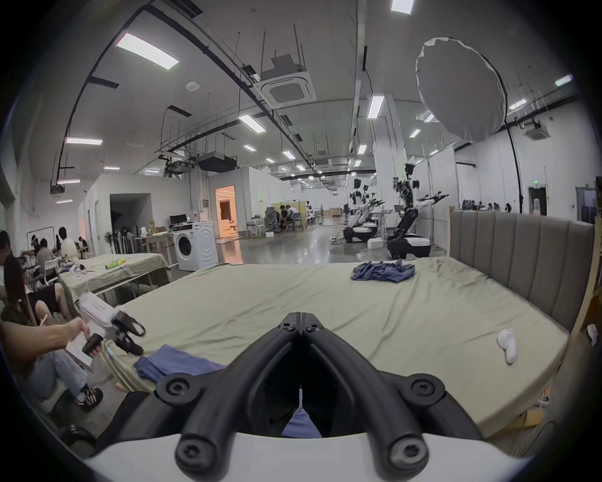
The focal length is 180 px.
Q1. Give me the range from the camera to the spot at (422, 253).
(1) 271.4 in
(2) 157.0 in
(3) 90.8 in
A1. 3

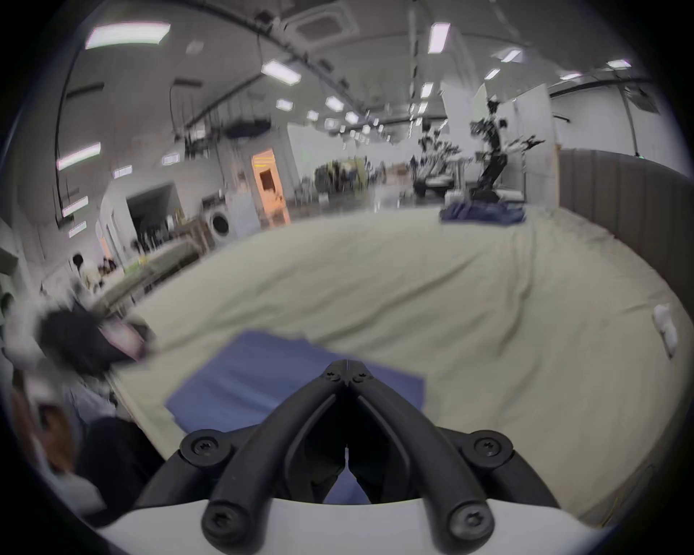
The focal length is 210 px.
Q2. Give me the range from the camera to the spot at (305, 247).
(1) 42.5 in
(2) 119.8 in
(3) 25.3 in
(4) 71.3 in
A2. 3

